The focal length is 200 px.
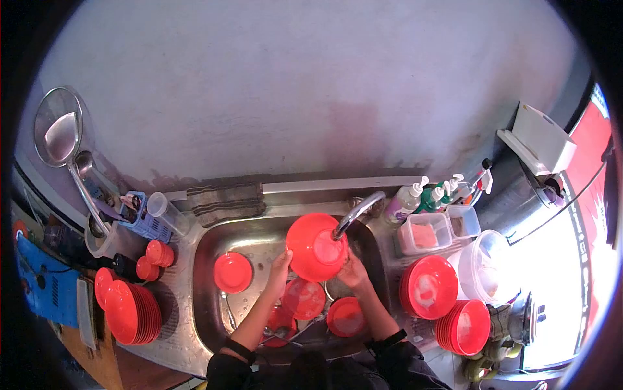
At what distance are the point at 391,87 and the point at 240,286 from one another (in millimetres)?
738

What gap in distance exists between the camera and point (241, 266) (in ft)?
2.030

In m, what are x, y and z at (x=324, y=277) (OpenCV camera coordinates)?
(0.024, 0.190, 0.465)

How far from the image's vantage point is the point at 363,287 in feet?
1.420

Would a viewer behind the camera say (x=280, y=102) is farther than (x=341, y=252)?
No

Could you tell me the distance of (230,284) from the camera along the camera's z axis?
596mm

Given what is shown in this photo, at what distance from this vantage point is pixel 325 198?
0.560 metres

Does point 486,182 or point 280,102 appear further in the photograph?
point 486,182

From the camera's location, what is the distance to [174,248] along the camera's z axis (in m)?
0.488

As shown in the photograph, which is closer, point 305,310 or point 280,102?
point 280,102

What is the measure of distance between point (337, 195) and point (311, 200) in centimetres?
7.8

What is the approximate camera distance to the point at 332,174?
0.677m

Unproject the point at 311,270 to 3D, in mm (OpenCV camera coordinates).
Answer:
(-8, 167, 449)

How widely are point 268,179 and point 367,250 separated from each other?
1.378 feet

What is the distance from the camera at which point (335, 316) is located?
0.557 m

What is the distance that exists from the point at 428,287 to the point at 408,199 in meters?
0.257

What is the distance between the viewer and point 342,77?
36.0 centimetres

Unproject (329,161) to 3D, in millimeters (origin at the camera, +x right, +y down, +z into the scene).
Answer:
(44, -118, 617)

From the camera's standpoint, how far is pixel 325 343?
0.512 m

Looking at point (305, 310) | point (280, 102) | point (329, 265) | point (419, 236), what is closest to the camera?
point (280, 102)

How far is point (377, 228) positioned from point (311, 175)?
279 millimetres

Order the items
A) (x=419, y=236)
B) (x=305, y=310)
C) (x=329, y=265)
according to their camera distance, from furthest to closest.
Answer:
1. (x=305, y=310)
2. (x=419, y=236)
3. (x=329, y=265)

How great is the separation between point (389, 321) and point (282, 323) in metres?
0.347
